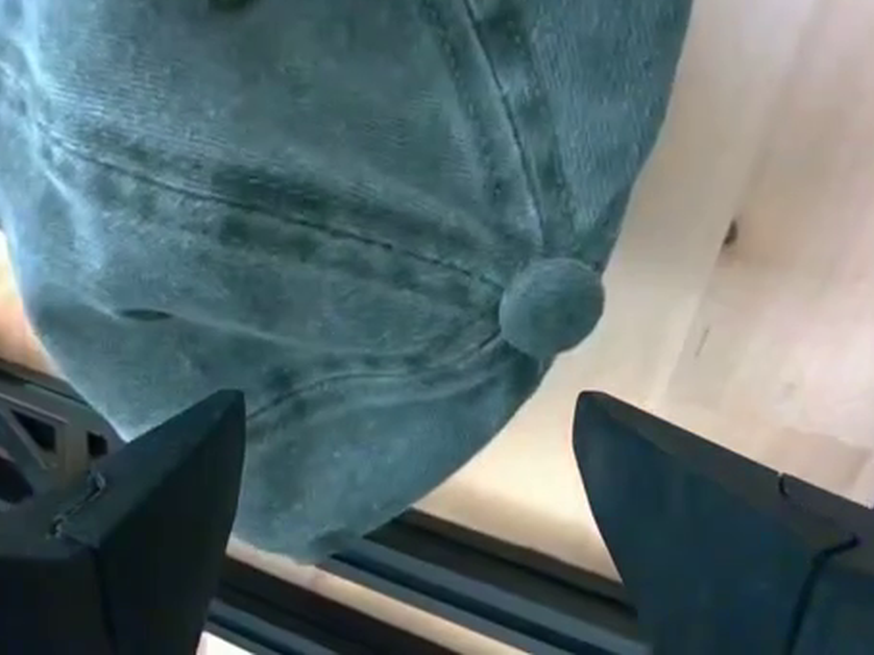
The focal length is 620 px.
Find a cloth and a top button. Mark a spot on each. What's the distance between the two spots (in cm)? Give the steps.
Cloth: at (296, 158), depth ≈ 9.8 cm
Top button: at (552, 300), depth ≈ 9.3 cm
Gap in the image plane ≈ 4.5 cm
Depth gap = 9.8 - 9.3 = 0.5 cm
Distance = √(gap in the image plane² + depth gap²) = √(4.5² + 0.5²) = 4.5 cm
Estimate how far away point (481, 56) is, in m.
0.091
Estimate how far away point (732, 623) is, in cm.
6.7
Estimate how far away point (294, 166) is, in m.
0.098
